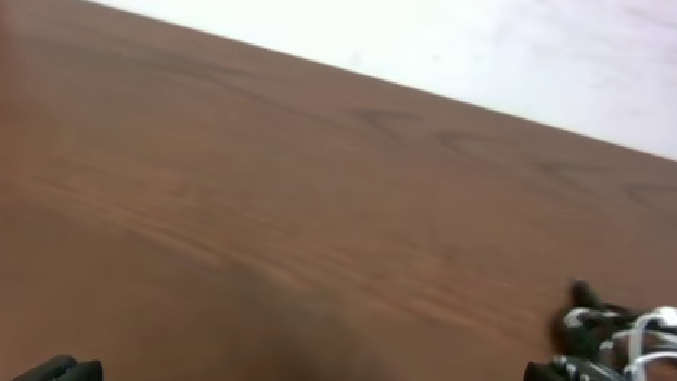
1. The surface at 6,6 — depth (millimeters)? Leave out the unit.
537
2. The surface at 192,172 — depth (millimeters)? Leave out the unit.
383
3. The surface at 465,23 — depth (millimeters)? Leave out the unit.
542
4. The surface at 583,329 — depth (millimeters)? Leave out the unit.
326
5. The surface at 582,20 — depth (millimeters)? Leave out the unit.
522
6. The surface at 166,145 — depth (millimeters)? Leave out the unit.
402
